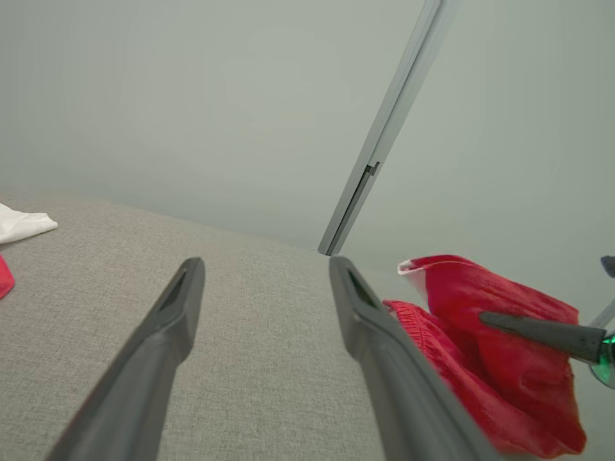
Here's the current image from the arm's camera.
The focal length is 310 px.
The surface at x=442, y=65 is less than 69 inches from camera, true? yes
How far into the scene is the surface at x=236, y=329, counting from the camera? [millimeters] 281 millimeters
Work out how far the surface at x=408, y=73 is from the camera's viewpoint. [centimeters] 70.9 centimeters
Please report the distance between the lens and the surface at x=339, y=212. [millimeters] 822 millimeters
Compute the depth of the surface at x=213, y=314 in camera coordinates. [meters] 0.287 meters
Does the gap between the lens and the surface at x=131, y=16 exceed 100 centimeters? no
